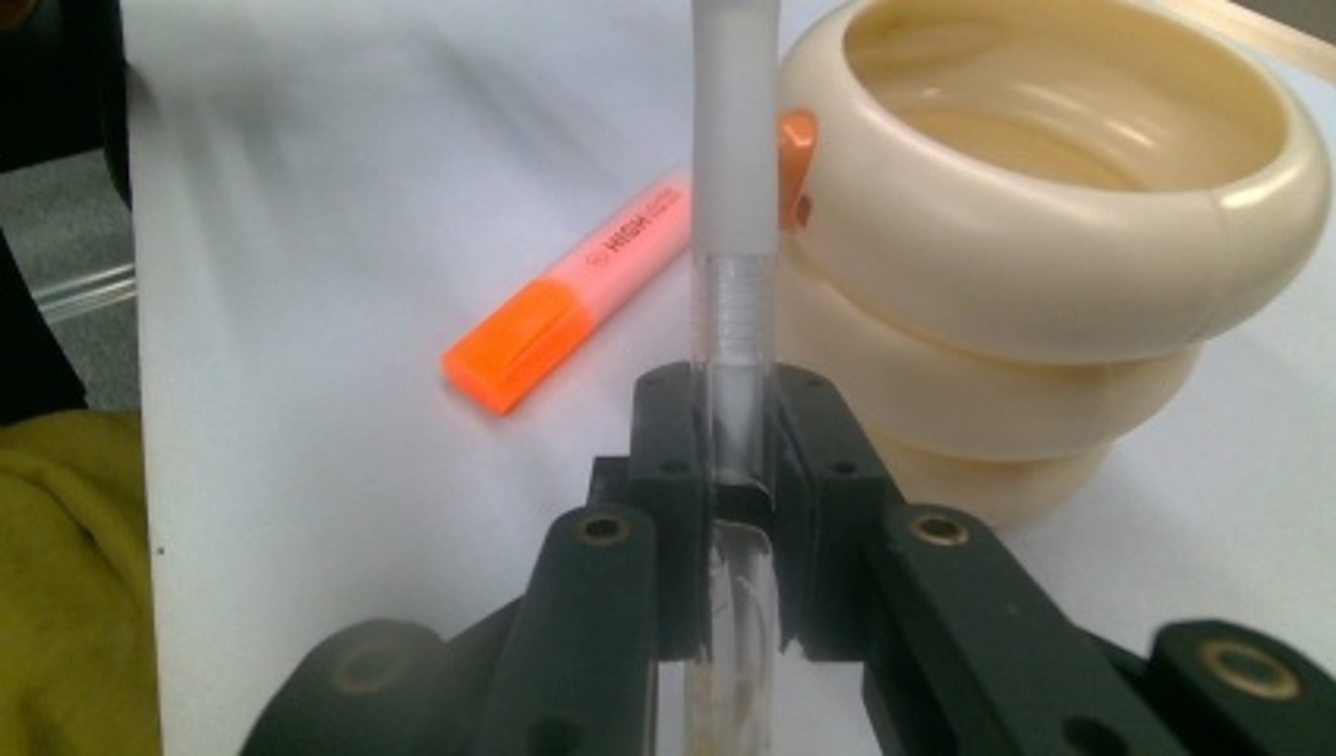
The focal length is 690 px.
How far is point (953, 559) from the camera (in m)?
0.061
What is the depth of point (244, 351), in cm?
20.5
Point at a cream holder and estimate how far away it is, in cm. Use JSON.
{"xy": [972, 190], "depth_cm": 10.5}
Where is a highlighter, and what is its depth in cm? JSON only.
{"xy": [499, 360], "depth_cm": 18.8}
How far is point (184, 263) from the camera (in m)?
0.228
